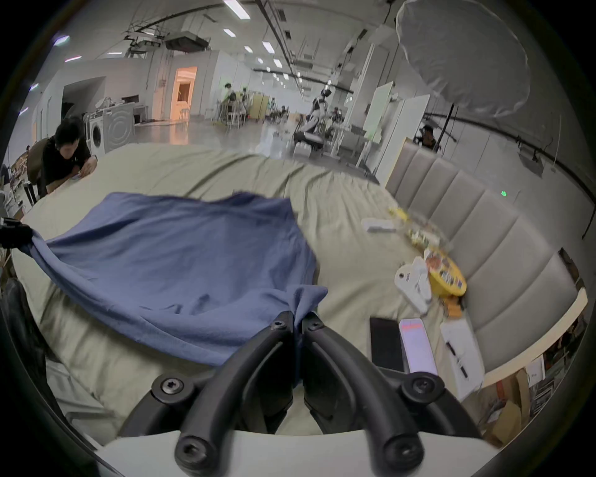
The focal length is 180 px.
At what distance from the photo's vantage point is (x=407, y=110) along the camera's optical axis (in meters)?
2.06

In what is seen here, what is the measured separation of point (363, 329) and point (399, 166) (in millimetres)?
959

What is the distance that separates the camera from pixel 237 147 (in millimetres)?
2945

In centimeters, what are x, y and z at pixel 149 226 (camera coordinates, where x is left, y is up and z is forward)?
(35.2, 2.8, 32.1)

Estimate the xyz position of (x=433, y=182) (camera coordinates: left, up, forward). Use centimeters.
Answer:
(-59.7, 24.7, 60.3)

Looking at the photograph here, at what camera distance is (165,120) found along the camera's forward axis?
4.49 meters

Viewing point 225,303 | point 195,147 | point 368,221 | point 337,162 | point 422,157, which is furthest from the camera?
point 337,162

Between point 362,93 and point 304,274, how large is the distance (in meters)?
6.08

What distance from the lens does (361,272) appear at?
395 millimetres

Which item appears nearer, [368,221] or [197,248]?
[197,248]

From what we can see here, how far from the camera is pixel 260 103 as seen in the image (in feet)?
17.23

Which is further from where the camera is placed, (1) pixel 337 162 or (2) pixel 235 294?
(1) pixel 337 162

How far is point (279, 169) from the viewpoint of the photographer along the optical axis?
0.78 meters

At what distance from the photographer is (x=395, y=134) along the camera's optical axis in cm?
245.2

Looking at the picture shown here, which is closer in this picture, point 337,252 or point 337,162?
point 337,252

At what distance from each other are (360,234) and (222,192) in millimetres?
450

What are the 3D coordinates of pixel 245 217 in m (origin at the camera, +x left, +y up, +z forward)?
(0.131, 0.053, 0.422)

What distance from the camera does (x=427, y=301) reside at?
34.0 cm

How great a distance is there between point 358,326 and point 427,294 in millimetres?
222

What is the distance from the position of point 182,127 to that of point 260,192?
5.67 metres

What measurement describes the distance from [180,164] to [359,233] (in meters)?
0.77

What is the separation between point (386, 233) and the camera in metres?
0.57

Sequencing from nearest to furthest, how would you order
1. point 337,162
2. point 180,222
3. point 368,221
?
point 180,222 → point 368,221 → point 337,162
